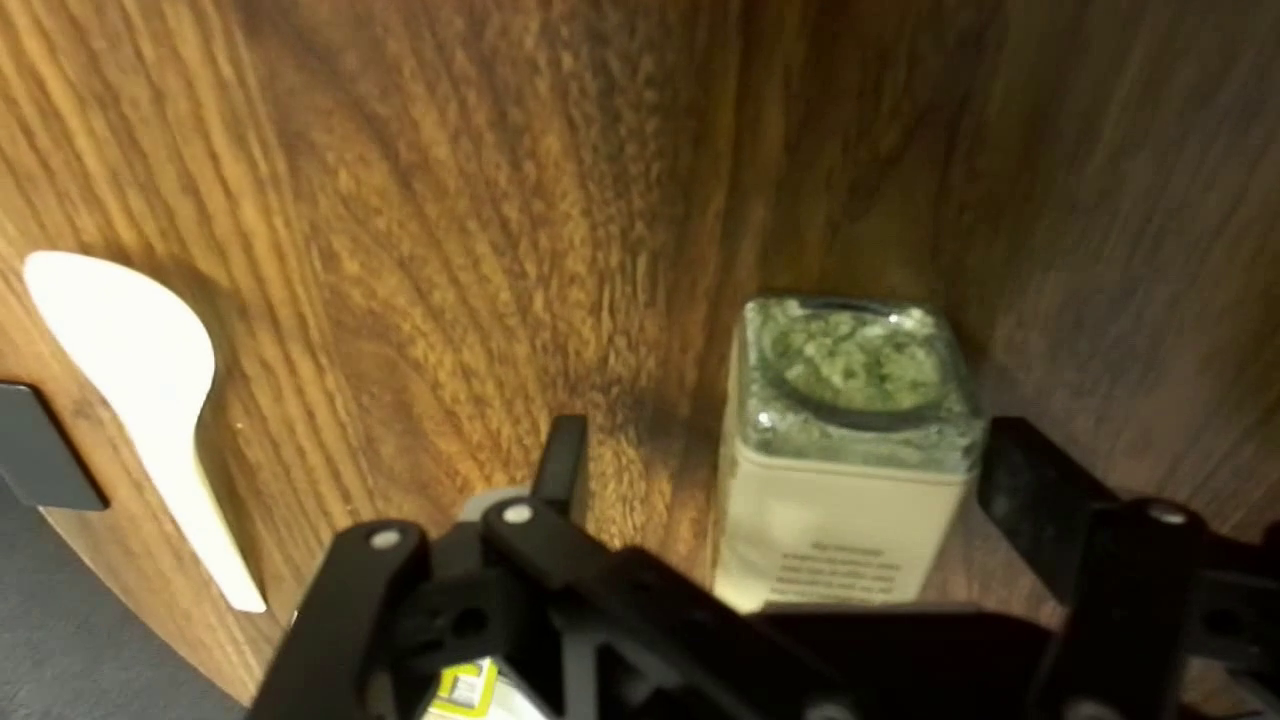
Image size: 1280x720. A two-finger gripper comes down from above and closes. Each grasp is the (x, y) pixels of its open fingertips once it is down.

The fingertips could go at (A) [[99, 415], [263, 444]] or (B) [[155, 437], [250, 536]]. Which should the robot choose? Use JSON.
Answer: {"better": "A", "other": "too_narrow"}

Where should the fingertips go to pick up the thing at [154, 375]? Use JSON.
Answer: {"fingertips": [[132, 454], [263, 466]]}

